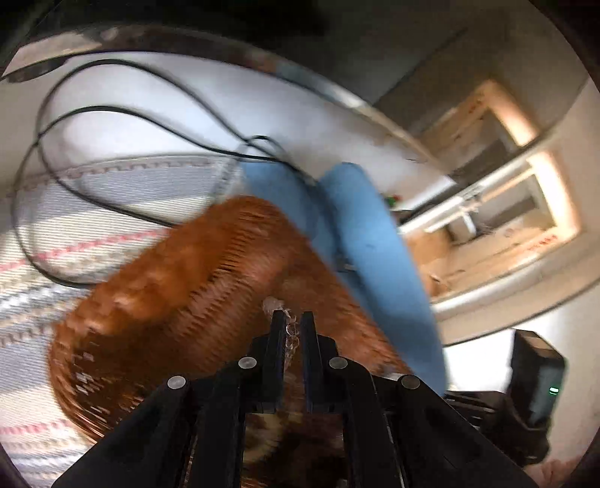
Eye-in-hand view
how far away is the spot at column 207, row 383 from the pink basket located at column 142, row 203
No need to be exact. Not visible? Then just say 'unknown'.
unknown
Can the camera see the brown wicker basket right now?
Yes.
